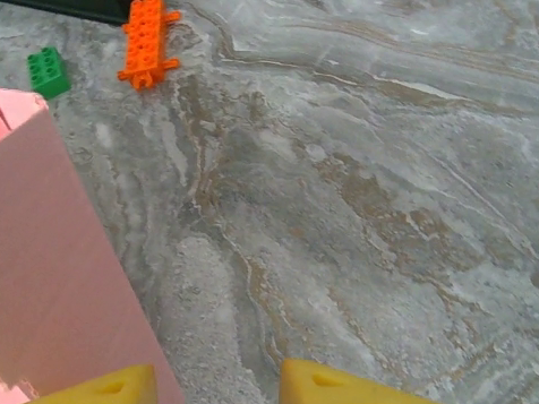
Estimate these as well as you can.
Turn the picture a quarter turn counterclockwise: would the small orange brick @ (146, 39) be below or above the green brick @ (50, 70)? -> above
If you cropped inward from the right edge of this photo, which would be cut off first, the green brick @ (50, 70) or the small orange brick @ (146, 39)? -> the small orange brick
